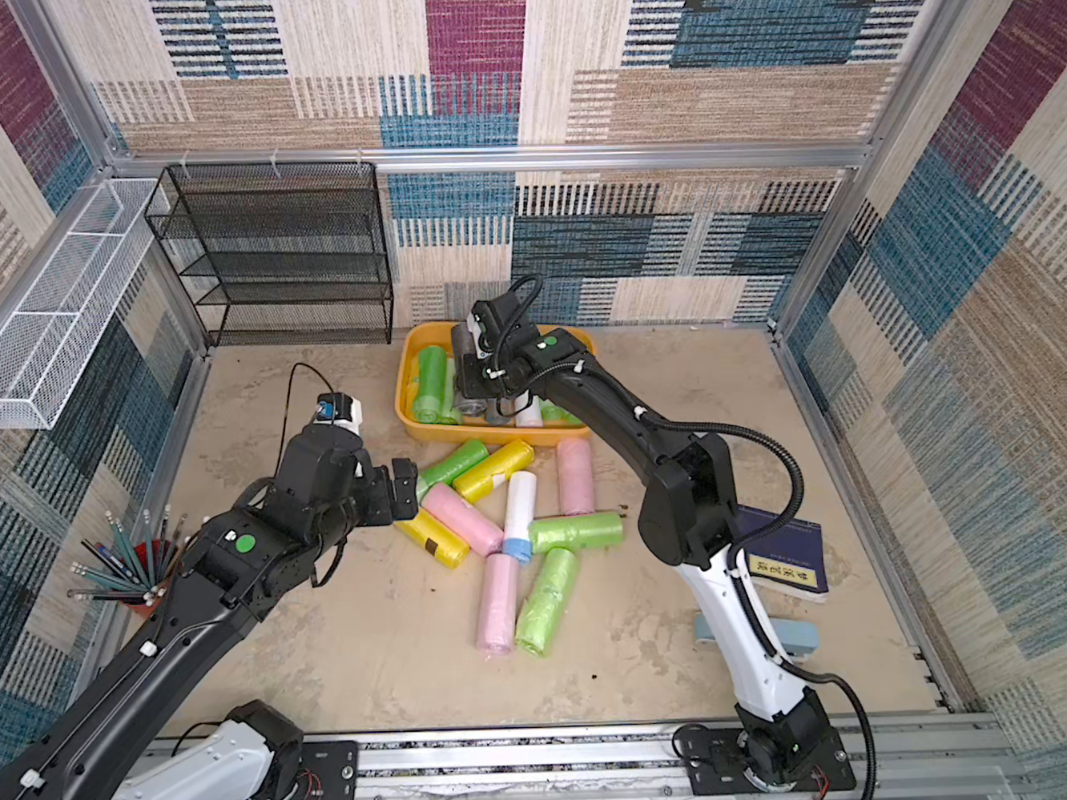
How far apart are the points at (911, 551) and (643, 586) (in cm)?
41.7
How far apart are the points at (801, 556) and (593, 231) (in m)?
0.63
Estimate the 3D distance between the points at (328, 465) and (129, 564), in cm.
47.0
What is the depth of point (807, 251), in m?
1.12
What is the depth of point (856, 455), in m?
1.05
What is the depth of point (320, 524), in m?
0.55
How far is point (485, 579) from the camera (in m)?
0.89
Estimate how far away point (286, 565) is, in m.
0.49
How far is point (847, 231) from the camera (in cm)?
105.6
